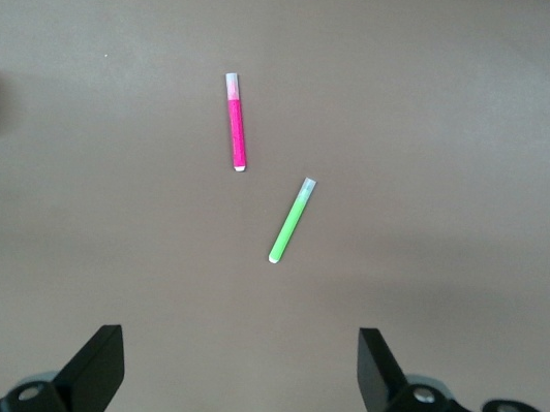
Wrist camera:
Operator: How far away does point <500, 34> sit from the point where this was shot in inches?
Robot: 20.7
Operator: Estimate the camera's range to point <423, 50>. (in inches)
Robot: 20.9
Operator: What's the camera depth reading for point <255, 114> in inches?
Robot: 21.5
